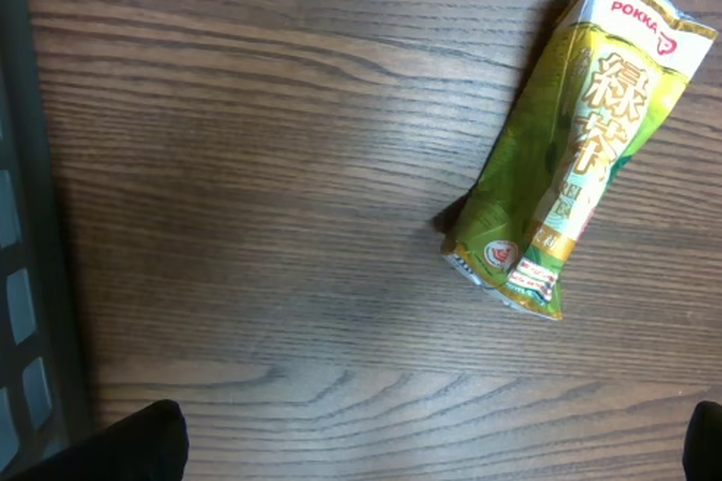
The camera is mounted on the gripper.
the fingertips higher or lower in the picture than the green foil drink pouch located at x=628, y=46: lower
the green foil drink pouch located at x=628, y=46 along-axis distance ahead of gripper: 4.7 in
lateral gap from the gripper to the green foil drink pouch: 2.9 in to the right
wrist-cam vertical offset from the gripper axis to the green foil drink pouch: 2.6 in up
